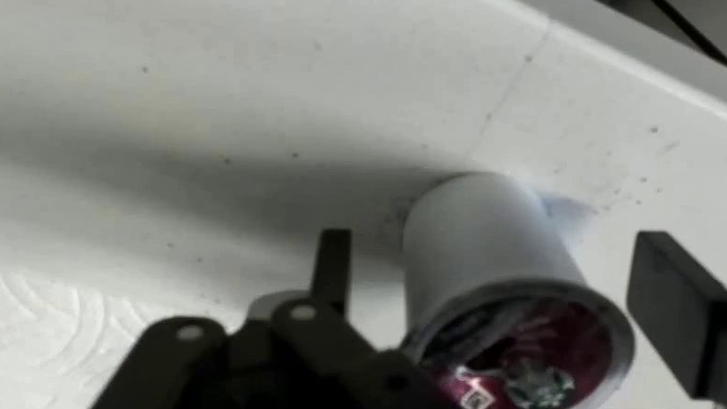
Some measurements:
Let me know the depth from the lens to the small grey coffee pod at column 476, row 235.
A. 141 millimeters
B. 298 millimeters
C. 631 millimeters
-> A. 141 millimeters
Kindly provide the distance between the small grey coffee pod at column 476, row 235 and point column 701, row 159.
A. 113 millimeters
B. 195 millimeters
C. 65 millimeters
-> C. 65 millimeters
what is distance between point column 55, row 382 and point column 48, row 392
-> 5 millimeters
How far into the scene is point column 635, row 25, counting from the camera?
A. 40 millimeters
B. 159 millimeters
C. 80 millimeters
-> B. 159 millimeters
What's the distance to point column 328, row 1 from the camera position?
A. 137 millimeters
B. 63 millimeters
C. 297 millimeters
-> A. 137 millimeters
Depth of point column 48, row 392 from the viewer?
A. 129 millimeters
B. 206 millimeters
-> B. 206 millimeters
